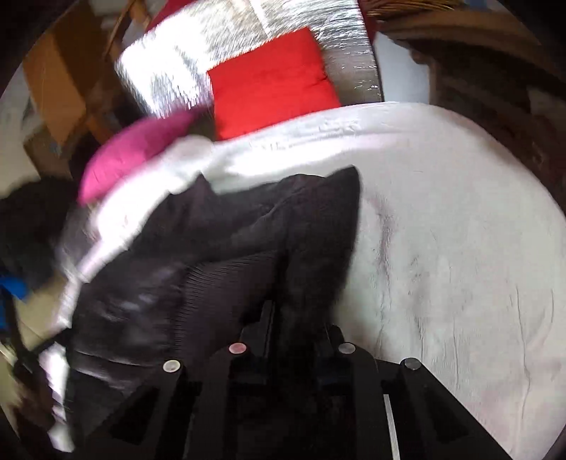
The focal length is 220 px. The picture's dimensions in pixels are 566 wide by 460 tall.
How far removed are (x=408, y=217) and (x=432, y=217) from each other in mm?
26

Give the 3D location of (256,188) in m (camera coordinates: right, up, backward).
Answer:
(-0.039, 0.079, -0.272)

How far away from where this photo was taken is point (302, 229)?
166mm

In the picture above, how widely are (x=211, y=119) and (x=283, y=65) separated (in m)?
0.39

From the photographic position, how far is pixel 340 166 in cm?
27.0

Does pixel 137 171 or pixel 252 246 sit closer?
pixel 252 246

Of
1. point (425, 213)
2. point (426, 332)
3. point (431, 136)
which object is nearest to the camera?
point (426, 332)

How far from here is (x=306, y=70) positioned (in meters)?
0.49

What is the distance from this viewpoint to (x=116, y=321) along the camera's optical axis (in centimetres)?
17.1

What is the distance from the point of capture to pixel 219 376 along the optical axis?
6.3 cm

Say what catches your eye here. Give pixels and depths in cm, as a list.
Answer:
- cover (460, 247): 15.1 cm
- jacket (212, 255): 19.0 cm

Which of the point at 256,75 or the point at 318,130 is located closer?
the point at 318,130

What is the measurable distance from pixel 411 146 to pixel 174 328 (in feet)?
1.18

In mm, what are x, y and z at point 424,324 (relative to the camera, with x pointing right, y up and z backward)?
(101, -55, -130)

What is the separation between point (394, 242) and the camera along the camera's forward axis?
0.18 m

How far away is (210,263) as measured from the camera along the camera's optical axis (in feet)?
0.57

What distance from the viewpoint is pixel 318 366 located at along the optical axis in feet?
0.24

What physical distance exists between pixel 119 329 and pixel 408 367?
0.798 ft
